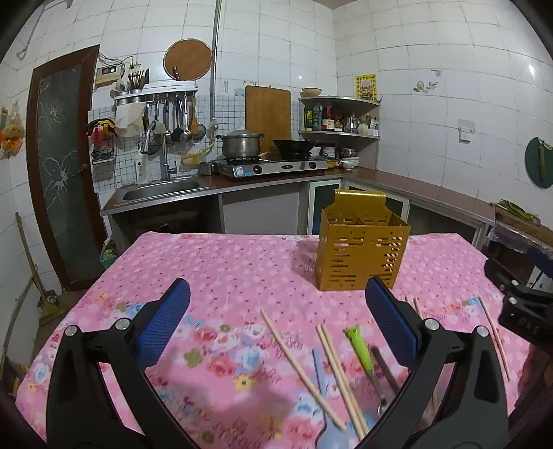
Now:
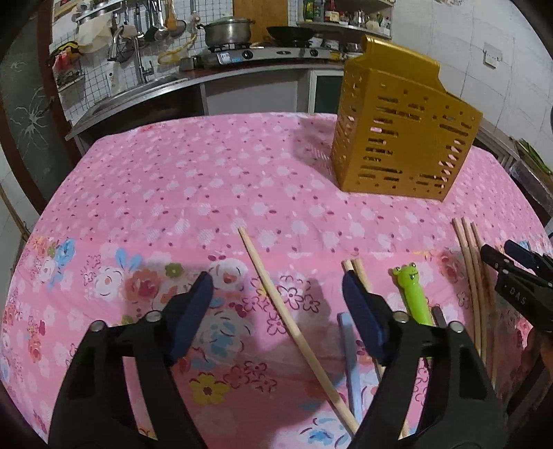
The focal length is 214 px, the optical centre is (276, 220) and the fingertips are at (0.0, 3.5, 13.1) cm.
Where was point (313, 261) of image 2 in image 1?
[300, 326]
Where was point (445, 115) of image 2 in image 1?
[379, 237]
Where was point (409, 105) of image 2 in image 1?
[354, 238]
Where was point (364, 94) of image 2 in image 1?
[327, 237]
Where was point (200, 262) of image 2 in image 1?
[240, 324]
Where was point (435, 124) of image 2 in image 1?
[373, 245]
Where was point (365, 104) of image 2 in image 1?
[328, 242]
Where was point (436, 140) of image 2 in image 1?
[376, 253]
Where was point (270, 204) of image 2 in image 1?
[277, 298]
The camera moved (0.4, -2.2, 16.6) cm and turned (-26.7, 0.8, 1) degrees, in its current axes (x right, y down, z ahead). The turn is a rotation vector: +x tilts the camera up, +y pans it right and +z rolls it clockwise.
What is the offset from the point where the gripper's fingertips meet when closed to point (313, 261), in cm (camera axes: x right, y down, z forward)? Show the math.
Same point in image 1: (300, 326)
Lens distortion: too large to triangulate
Depth by eye ≈ 16.2 cm
Right of the camera = (x - centre x) * depth / focal length = (313 - 276) * 16.2 / 214 = 2.8 cm
Down from the camera = (y - centre y) * depth / focal length = (261 - 220) * 16.2 / 214 = 3.1 cm
From the fingertips = (right, down, depth) - fingertips = (2.8, 3.1, 16.2) - (0.0, 3.5, 13.1) = (2.8, -0.4, 3.1) cm
Between the fingers? no
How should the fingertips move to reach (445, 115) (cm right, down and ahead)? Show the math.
Same point in image 1: (379, 237)
Lens distortion: too large to triangulate
Depth by eye ≈ 13.7 cm
Right of the camera ≈ 16.2 cm
Down from the camera ≈ -10.1 cm
From the fingertips = (right, down, depth) - fingertips = (16.2, -10.1, 13.7) - (0.0, 3.5, 13.1) = (16.2, -13.6, 0.6) cm
Between the fingers? no
